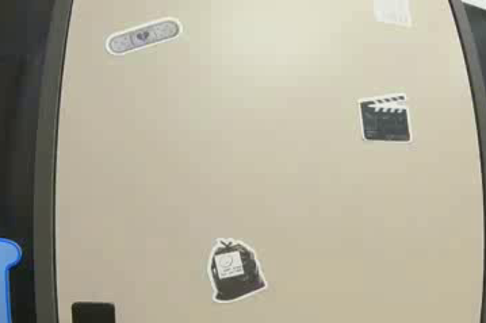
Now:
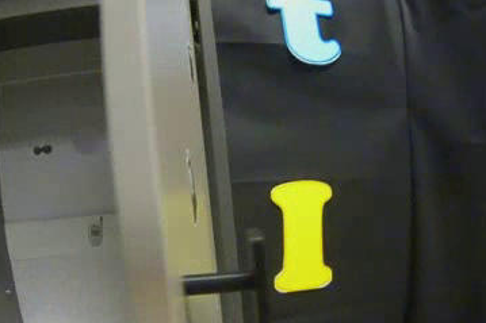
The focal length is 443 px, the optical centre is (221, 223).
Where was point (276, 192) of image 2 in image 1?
hidden
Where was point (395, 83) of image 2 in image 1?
out of view
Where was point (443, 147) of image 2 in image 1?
out of view
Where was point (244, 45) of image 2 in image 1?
hidden
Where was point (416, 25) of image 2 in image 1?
out of view
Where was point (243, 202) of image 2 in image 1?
hidden
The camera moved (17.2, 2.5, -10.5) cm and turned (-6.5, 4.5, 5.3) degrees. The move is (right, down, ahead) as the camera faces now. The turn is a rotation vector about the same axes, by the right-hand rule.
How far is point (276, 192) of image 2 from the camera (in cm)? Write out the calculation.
Match in image 1: hidden, so can't triangulate
Depth: about 94.3 cm
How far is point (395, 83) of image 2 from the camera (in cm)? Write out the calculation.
Match in image 1: out of view, so can't triangulate
Depth: about 94.8 cm
